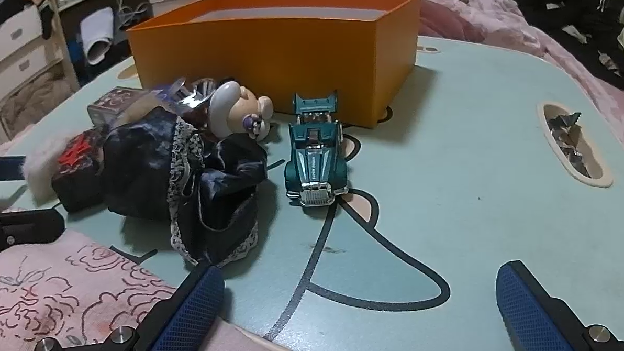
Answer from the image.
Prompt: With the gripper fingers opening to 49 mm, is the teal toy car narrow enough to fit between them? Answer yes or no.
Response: Yes.

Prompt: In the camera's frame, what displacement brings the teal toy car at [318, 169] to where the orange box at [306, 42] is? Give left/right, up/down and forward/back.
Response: 13 mm left, 74 mm up and 37 mm forward.

